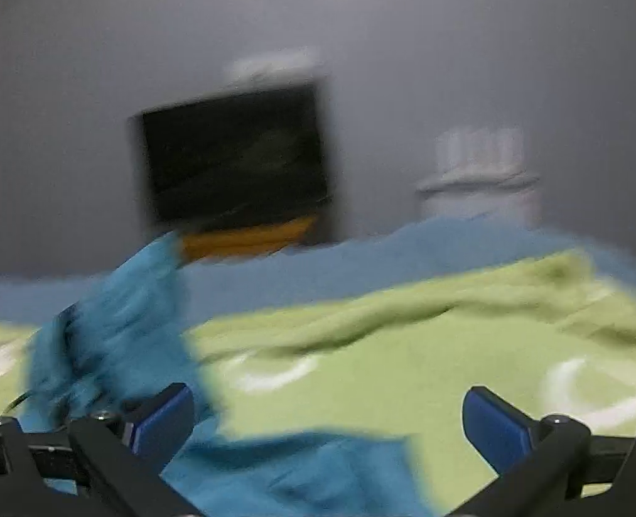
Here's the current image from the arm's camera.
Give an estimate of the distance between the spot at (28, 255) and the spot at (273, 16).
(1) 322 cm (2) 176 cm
(2) 176 cm

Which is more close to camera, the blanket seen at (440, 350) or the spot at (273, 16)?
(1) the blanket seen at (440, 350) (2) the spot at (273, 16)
(1) the blanket seen at (440, 350)

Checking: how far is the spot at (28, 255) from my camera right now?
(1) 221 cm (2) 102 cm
(1) 221 cm

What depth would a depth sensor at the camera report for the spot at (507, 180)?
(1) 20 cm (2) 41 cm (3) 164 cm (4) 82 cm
(3) 164 cm

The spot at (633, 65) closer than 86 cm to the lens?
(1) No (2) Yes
(1) No

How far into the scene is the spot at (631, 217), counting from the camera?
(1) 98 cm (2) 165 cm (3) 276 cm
(2) 165 cm

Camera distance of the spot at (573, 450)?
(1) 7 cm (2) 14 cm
(1) 7 cm

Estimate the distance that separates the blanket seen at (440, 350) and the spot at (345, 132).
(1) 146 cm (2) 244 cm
(1) 146 cm

